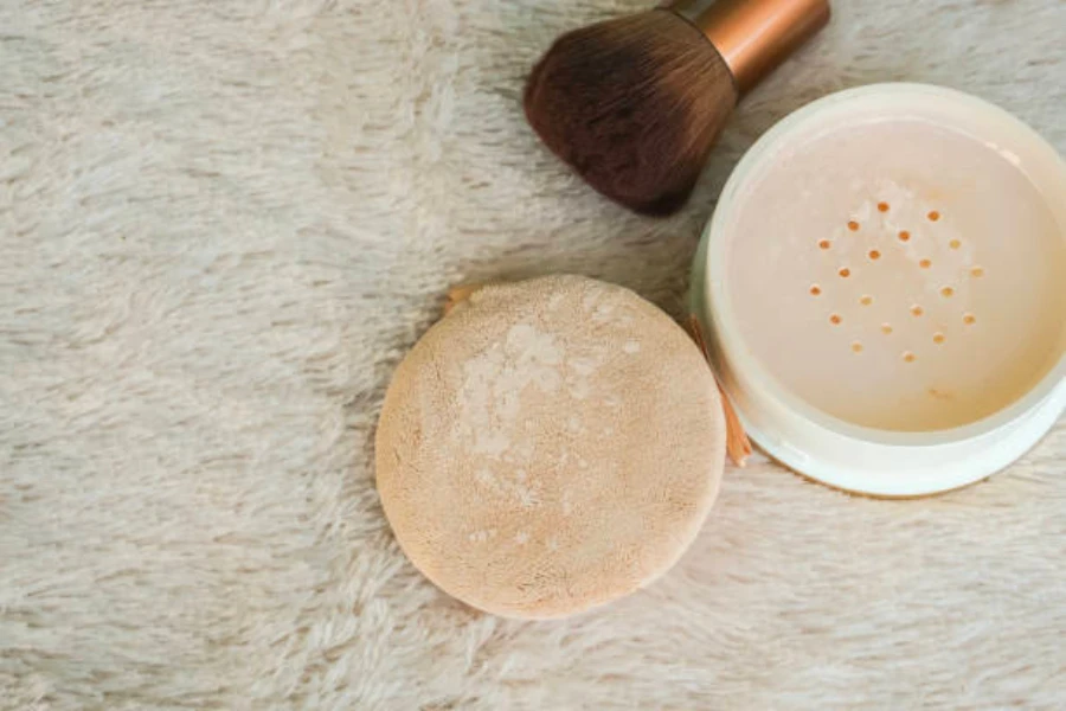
<question>Say the depth of the brush tip. In centimetres, please.</question>
<answer>38.0</answer>
<question>Say the depth of the beige powder puff. In centimetres, please.</question>
<answer>37.8</answer>
<question>Could you tell me whether the brush tip would fit into a gap 8 cm wide? Answer yes or no.</question>
<answer>Yes.</answer>
<question>Quick check: width of the beige powder puff? In centimetres, please.</question>
<answer>6.5</answer>
